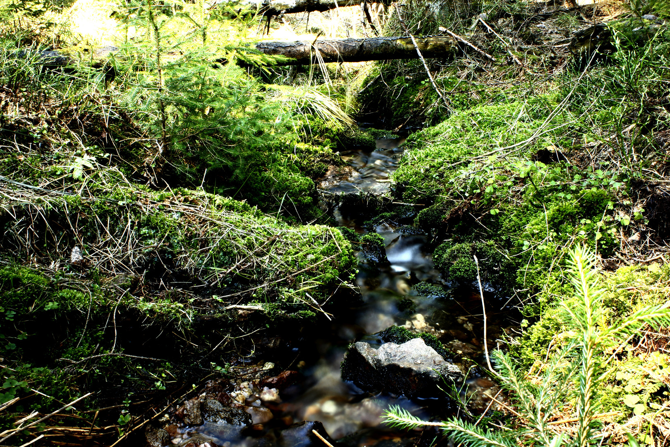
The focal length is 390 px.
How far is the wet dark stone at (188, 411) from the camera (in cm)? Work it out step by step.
Edge pixels: (174, 413), (201, 413)
Actual span ≈ 18.1 cm
Span in the image = 201 - 174 = 27 px
Distance from the camera = focal length × actual span / span in the image = 390 × 18.1 / 27 = 261.4 cm
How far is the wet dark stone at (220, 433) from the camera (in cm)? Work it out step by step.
Edge pixels: (199, 431), (241, 436)
Actual span ≈ 28.7 cm
Span in the image = √((241 - 199)² + (436 - 431)²) = 42 px
Distance from the camera = focal length × actual span / span in the image = 390 × 28.7 / 42 = 266.5 cm
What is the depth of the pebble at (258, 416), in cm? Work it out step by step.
Edge pixels: (246, 411), (270, 411)
Actual span ≈ 17.9 cm
Span in the image = 270 - 246 = 24 px
Distance from the camera = focal length × actual span / span in the image = 390 × 17.9 / 24 = 290.9 cm
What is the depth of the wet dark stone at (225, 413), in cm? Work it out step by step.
Edge pixels: (202, 410), (250, 415)
Actual span ≈ 34.2 cm
Span in the image = √((250 - 202)² + (415 - 410)²) = 48 px
Distance from the camera = focal length × actual span / span in the image = 390 × 34.2 / 48 = 277.9 cm
